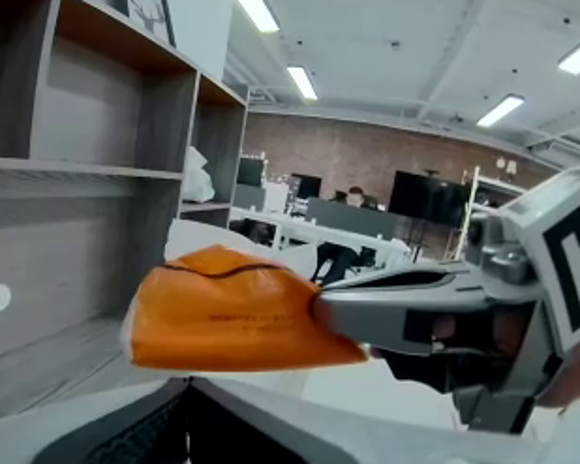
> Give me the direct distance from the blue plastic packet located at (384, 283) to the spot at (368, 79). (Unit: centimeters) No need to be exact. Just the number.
not in the image
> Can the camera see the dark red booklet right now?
nope
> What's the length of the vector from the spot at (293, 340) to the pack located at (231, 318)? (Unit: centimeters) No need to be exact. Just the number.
4
